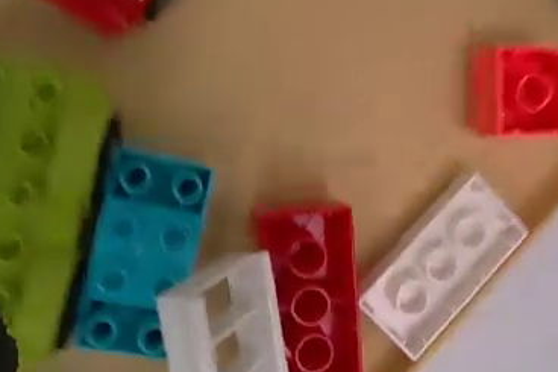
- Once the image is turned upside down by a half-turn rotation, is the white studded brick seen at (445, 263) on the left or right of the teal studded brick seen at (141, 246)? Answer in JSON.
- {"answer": "left"}
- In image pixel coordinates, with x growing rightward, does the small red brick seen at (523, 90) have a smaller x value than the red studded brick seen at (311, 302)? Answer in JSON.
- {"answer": "no"}
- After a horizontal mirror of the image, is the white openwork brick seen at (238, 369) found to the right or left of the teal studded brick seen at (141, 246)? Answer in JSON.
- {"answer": "left"}
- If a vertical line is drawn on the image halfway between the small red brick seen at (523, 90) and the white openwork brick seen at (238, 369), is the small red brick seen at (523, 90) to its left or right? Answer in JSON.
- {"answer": "right"}
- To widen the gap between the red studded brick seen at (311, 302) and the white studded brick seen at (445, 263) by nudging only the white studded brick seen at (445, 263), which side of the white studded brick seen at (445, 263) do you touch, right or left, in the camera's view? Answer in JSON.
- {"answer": "left"}
